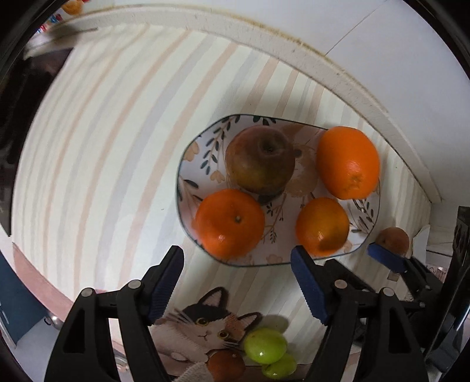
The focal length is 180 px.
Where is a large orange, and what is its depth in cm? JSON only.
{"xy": [348, 162], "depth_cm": 14.7}
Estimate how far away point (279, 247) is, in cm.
19.6
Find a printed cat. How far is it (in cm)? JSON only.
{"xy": [206, 323], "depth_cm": 19.9}
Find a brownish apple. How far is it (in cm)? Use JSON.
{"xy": [260, 158], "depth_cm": 13.7}
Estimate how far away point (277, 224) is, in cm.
20.2
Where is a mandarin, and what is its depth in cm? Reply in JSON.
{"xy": [230, 221], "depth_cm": 14.2}
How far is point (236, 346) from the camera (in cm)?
20.6
